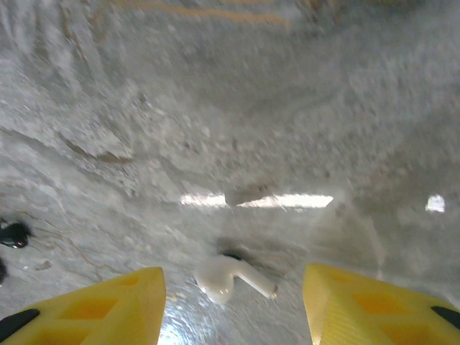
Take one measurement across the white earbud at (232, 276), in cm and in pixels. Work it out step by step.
Real size ≈ 2.7 cm
Opposite edges: (195, 280), (262, 274)
Size in the image = sqrt((262 - 195)^2 + (280 - 274)^2) = 67 px
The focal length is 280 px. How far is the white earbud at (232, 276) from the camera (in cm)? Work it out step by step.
Distance from the camera = focal length * real size / size in the image = 280 * 2.7 / 67 = 11.3 cm
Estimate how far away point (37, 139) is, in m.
0.131
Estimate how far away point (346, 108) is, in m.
0.077
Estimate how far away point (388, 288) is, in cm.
7.1
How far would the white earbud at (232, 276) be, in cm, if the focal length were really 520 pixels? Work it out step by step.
Distance from the camera = focal length * real size / size in the image = 520 * 2.7 / 67 = 21.0 cm
